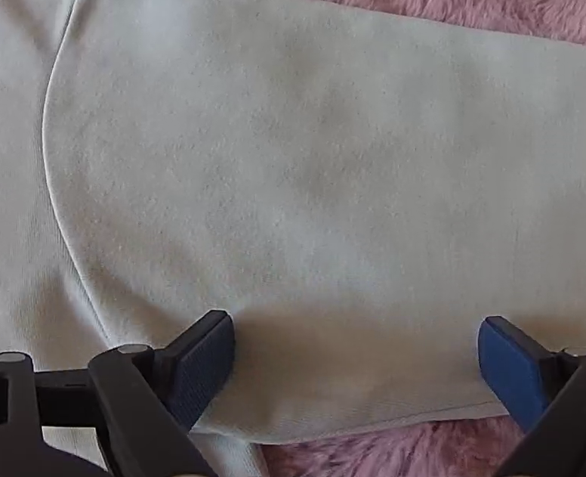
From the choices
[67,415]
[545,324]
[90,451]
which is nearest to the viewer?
[67,415]

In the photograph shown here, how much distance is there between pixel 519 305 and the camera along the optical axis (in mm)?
161

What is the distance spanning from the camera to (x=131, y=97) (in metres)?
0.199

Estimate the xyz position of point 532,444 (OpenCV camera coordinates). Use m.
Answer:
(0.032, 0.029, 0.069)

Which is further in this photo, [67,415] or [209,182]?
[209,182]

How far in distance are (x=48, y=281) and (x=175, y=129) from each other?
0.069 m

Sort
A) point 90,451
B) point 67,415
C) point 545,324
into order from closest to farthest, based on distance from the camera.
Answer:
point 67,415 < point 90,451 < point 545,324

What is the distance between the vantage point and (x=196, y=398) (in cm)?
11.7

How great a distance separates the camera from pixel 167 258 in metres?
0.166

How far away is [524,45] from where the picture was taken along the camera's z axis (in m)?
0.221

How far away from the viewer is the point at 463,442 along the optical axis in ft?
0.458

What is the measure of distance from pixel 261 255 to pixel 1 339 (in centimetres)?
8.4

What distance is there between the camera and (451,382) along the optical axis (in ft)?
0.489

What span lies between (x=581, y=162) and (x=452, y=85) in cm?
5.9

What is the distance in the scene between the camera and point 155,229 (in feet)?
0.561

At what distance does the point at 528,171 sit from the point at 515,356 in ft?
0.312

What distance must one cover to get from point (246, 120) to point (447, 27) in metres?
0.102

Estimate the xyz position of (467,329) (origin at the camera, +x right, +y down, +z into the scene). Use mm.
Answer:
(50, 27, 157)

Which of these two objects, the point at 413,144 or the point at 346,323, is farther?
the point at 413,144

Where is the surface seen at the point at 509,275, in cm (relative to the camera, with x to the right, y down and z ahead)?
(6.7, 1.2, 16.7)

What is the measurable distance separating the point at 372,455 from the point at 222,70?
14.8cm

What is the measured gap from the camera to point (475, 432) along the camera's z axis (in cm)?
14.1

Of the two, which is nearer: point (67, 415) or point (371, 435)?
point (67, 415)
